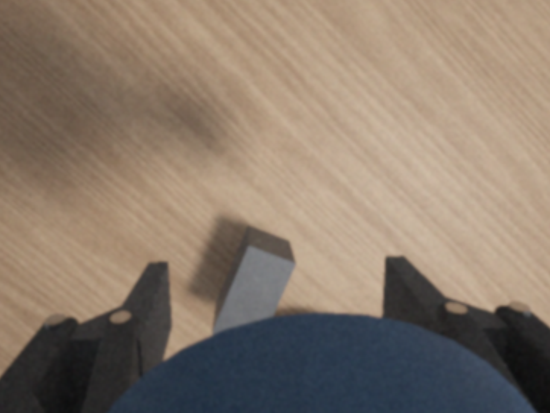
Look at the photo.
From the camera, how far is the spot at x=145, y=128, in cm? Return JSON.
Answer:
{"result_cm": 23.5}
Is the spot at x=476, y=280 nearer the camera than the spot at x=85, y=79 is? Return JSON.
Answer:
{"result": false}
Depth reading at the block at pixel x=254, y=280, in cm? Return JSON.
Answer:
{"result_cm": 22.9}
